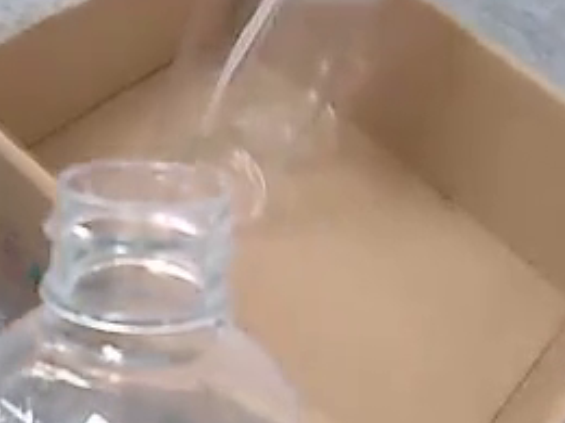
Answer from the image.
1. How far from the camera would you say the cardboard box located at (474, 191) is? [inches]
approximately 16.7 in
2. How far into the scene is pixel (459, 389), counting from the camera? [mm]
approximately 370 mm
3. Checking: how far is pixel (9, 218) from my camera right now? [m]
approximately 0.275 m
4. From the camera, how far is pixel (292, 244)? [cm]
approximately 38.6 cm
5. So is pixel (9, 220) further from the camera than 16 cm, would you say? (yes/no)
yes
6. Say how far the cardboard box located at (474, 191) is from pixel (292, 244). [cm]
approximately 8.5 cm
